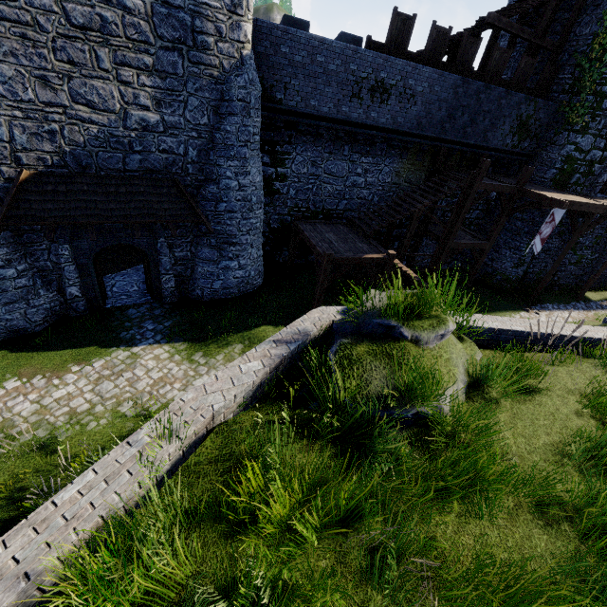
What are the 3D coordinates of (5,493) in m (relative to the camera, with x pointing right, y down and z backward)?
(-6.76, 4.31, -6.88)

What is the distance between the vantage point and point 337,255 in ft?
39.6

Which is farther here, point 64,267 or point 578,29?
point 578,29

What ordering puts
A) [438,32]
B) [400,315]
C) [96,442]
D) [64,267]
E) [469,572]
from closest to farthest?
[469,572]
[400,315]
[96,442]
[64,267]
[438,32]

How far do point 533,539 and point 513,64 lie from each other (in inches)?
1054

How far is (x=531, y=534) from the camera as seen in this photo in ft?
10.8

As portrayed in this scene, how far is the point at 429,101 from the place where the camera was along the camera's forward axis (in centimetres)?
1453

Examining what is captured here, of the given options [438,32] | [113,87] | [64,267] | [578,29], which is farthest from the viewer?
[578,29]

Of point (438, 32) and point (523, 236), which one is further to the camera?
point (523, 236)

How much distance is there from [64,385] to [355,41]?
20.1 m

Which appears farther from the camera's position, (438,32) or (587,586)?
(438,32)

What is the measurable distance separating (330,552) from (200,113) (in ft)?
40.1

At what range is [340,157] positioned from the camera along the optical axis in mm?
15219

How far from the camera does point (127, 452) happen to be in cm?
336

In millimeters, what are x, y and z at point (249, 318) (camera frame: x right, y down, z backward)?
(-2239, 614, -12680)

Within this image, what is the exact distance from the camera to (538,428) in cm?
455

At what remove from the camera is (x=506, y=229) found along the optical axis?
18703mm

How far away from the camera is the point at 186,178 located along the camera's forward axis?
37.1 feet

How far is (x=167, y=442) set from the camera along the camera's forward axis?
3.53 meters

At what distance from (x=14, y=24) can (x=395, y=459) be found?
41.4ft

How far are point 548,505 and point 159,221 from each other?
39.2 feet

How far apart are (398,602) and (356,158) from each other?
1638cm

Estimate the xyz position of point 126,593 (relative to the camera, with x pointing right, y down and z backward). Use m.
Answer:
(-1.46, 2.39, -2.51)
